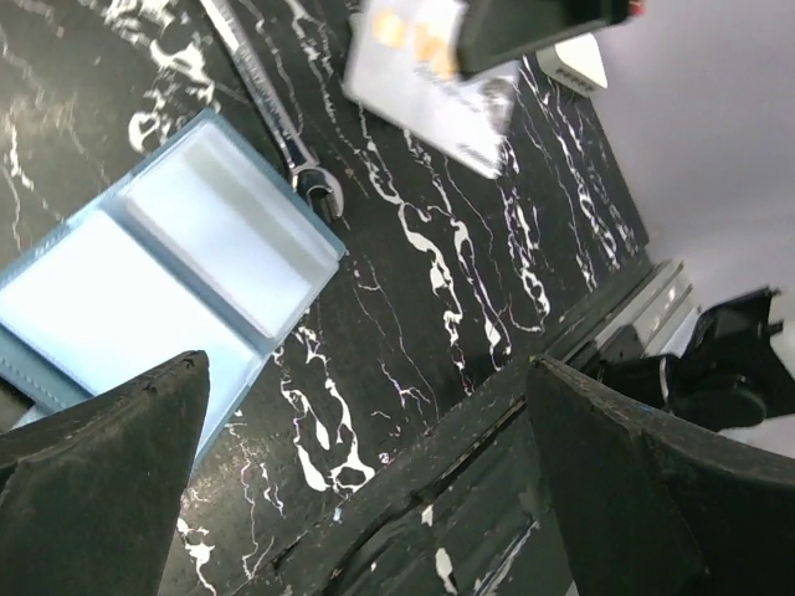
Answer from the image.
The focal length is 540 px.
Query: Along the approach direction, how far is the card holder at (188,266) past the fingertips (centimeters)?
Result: Approx. 8 cm
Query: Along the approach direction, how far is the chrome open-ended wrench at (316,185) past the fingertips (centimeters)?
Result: Approx. 17 cm
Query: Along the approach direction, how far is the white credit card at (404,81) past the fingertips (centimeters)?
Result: Approx. 9 cm
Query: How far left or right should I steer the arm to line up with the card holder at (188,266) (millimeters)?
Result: 78 mm to the left
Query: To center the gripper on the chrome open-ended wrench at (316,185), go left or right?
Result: Left
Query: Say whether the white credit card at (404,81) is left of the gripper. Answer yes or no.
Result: No
